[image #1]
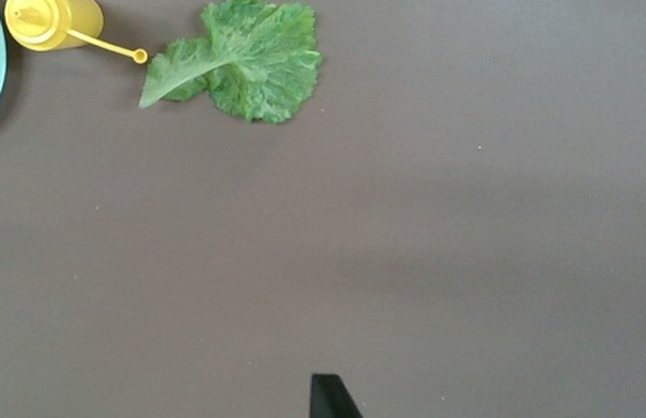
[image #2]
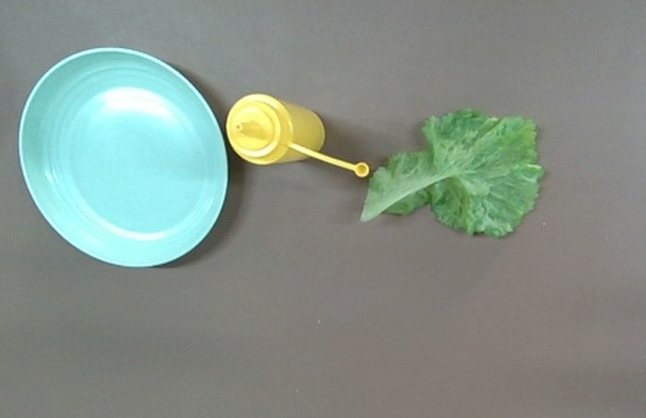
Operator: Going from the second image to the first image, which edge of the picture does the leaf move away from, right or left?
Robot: Right
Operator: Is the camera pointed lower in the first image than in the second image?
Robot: Yes
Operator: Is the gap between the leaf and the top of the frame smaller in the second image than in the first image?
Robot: No
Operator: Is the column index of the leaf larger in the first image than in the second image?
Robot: No
